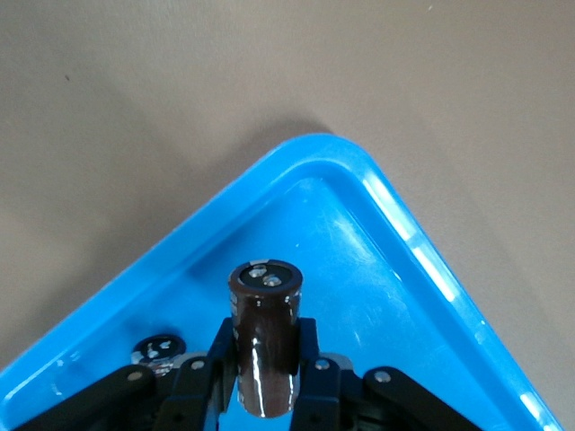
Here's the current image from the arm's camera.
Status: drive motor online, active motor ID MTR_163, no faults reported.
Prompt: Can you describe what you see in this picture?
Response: A black gripper is around a shiny brown cylinder with metal terminals over a blue tray on a plain beige-grey surface, with another dark round-topped part to the left.

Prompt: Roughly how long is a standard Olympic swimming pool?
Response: A standard Olympic swimming pool is 50 metres long.

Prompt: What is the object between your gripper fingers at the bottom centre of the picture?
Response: It looks like a large cylindrical capacitor with two metal terminals on top.

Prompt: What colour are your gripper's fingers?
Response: Black.

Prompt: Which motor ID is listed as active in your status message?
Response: The active motor ID is MTR_163.

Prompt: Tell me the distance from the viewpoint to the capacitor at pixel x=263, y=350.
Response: 13.7 cm.

